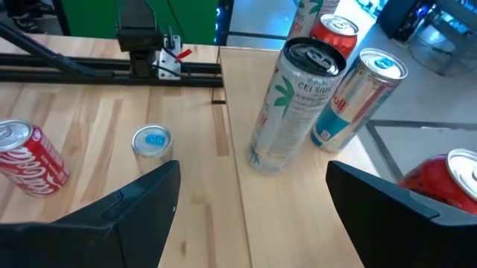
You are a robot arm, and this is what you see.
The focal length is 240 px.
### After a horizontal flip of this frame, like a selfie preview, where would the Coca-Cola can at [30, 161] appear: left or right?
Right.

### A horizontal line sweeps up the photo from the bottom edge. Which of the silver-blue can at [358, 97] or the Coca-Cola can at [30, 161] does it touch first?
The Coca-Cola can.

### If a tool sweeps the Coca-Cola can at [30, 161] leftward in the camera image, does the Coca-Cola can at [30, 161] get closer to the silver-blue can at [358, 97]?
No.

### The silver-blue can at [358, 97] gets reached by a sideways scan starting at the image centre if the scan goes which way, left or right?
Right.

